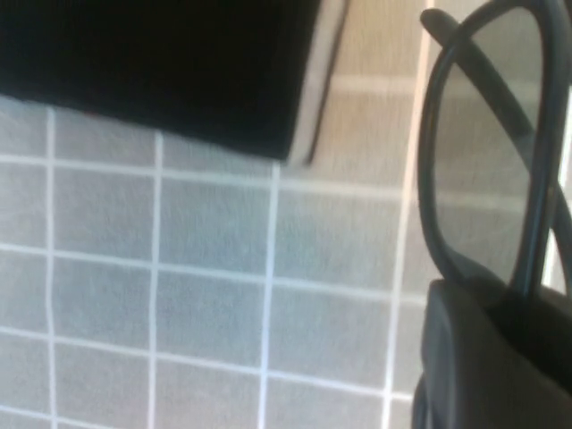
Point 335,377 or point 570,185: which one is nearer the camera?
Answer:
Point 570,185
Check whether point 42,102 lies at a greater depth than point 421,107.
Answer:
Yes
Between the case at 171,63 and point 421,107, what's the distance (millimetres)?
Answer:
90 mm
From this vantage point, how far off is the case at 171,63 (millimetres)?
Answer:
195 mm
